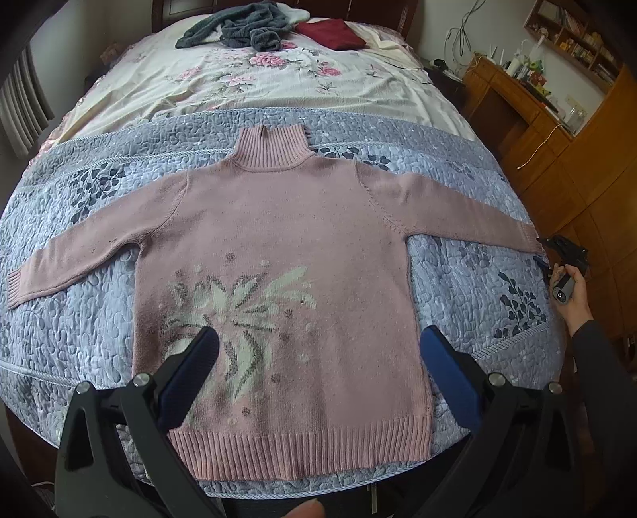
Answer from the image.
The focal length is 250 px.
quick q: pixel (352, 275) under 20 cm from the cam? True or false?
false
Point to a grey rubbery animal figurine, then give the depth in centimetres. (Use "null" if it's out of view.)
null
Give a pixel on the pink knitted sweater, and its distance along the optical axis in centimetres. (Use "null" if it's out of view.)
(279, 256), 36.1 cm
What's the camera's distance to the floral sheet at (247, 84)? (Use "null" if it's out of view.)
60.3 cm
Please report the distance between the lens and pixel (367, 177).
46.0 cm
